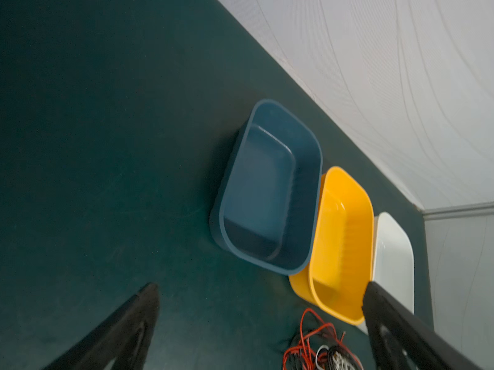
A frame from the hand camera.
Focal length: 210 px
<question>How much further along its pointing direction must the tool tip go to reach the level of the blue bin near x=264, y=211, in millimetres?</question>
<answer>236 mm.</answer>
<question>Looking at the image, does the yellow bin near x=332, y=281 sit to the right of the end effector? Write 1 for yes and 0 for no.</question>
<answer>1</answer>
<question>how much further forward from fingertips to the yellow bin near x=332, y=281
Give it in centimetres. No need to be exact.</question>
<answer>22 cm more.</answer>
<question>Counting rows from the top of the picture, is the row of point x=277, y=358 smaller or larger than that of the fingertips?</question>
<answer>The row number is larger for point x=277, y=358.</answer>
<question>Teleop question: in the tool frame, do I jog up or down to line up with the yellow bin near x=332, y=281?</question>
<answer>Move the gripper down.</answer>
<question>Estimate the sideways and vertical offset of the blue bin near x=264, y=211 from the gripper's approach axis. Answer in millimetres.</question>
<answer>Go 7 mm right and 121 mm down.</answer>
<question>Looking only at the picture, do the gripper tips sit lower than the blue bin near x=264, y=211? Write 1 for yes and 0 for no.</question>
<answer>1.</answer>
